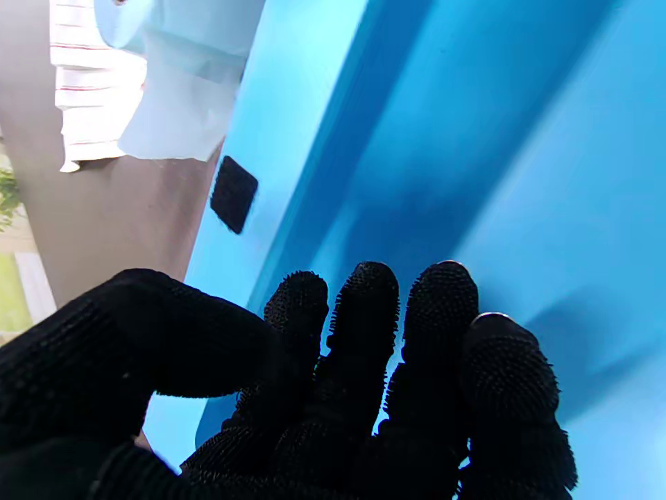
camera-to-point at (x=244, y=253) distance - 0.132 meters
distance the point at (x=210, y=46) to the point at (x=13, y=55) - 0.603 meters
lens-to-point at (x=210, y=46) distance - 0.198 meters
less depth (the point at (x=29, y=321) vs the point at (x=419, y=226)) - The point at (x=419, y=226)
closest to lens, the point at (x=13, y=55) or the point at (x=20, y=312) - The point at (x=20, y=312)
